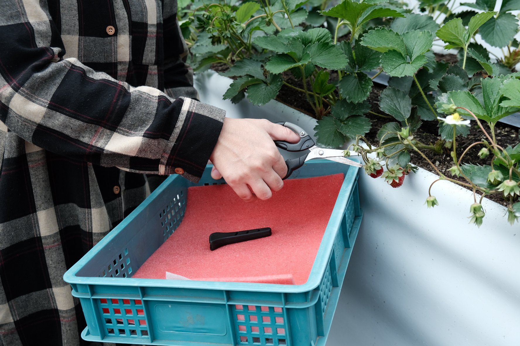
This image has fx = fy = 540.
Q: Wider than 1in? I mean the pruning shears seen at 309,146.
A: Yes.
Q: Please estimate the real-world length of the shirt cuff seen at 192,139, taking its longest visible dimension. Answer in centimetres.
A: 9.6cm.
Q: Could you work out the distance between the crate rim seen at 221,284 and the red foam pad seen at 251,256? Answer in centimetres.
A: 15.0cm.
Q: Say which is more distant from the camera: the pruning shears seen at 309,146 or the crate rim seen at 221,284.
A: The pruning shears.
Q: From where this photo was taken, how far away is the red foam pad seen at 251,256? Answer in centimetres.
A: 72.7cm.
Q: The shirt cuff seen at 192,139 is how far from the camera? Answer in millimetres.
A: 687mm.
